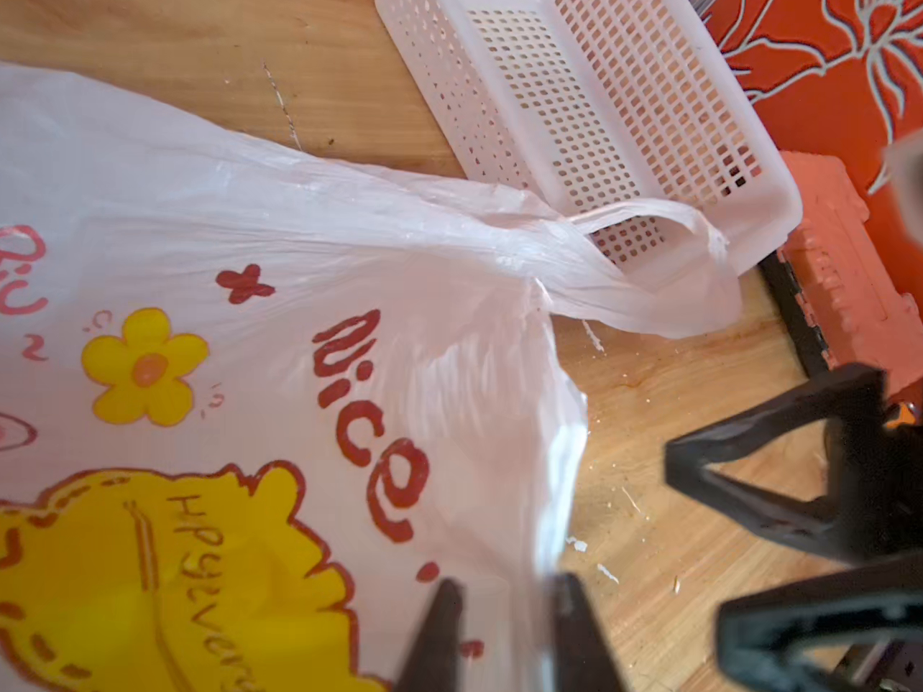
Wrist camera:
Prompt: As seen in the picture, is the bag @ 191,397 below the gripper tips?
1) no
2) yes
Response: 1)

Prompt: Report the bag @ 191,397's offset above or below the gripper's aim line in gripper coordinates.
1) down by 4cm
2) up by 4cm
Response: 1)

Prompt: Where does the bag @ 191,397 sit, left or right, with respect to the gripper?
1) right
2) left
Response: 2)

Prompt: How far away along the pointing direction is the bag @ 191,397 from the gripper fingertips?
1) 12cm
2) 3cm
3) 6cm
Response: 1)

